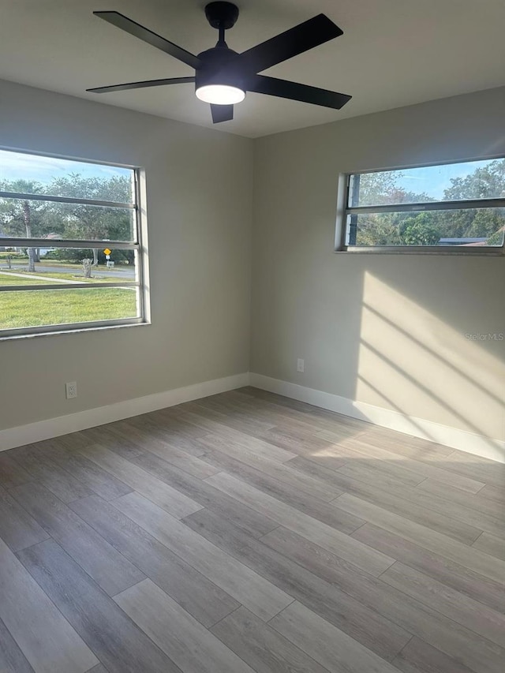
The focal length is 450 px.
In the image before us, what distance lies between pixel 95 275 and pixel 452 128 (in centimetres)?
281

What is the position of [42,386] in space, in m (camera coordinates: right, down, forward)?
(-1.54, 0.37, 3.25)

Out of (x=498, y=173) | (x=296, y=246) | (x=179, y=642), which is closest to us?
(x=179, y=642)

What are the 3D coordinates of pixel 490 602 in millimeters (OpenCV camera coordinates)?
(997, 1115, 1866)

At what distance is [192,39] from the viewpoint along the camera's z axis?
2207 mm

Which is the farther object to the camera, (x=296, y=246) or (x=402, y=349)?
(x=296, y=246)

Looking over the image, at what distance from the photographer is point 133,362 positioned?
377 cm

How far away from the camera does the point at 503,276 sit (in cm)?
295

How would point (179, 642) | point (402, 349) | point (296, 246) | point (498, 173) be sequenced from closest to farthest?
point (179, 642), point (498, 173), point (402, 349), point (296, 246)

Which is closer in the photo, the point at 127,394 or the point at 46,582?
the point at 46,582

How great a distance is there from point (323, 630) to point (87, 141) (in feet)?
10.9

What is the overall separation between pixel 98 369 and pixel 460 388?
9.04 feet

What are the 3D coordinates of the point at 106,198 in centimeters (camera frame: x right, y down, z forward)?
(-116, -109, 351)

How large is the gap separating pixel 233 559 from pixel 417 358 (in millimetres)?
2092

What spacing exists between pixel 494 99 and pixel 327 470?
8.61 ft

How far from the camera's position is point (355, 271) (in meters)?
3.71

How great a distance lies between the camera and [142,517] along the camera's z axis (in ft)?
7.86

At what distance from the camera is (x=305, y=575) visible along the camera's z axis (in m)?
2.00

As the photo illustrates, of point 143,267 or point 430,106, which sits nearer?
point 430,106

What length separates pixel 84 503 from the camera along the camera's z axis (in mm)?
2506

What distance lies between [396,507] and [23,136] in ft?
10.8

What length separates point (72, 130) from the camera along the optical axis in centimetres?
316

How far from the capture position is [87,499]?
2.55 m
